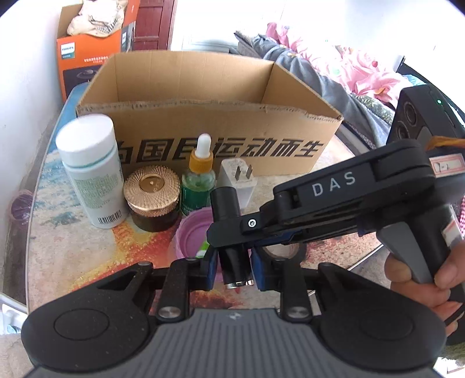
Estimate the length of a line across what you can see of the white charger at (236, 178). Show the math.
Actual size: about 4.6 cm
Endpoints: (221, 164), (252, 193)
Size in pixels = sqrt((252 - 221)^2 + (193 - 164)^2) = 42 px
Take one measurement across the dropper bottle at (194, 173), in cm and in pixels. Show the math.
Actual size: about 3.1 cm
Endpoints: (183, 173), (215, 174)
Size in pixels = sqrt((215 - 183)^2 + (174 - 173)^2) = 32 px
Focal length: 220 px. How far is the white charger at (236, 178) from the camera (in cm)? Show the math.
Depth = focal length * actual size / size in pixels = 220 * 4.6 / 42 = 24.1 cm
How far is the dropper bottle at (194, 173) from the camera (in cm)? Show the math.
Depth = focal length * actual size / size in pixels = 220 * 3.1 / 32 = 21.3 cm
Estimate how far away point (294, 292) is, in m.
0.072
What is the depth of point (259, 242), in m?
0.135
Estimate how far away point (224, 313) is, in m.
0.061
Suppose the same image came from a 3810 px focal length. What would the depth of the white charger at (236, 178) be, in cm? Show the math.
Depth = focal length * actual size / size in pixels = 3810 * 4.6 / 42 = 417.3 cm
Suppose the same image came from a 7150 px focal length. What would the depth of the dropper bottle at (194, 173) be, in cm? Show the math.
Depth = focal length * actual size / size in pixels = 7150 * 3.1 / 32 = 692.7 cm
